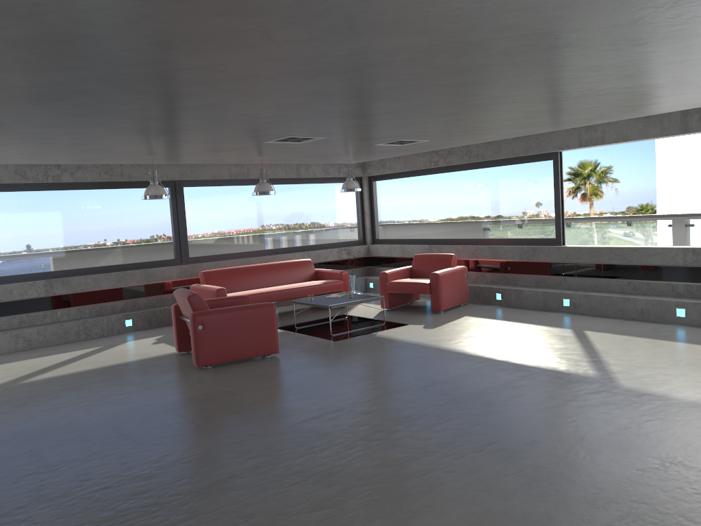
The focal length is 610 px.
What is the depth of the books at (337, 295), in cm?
945.2
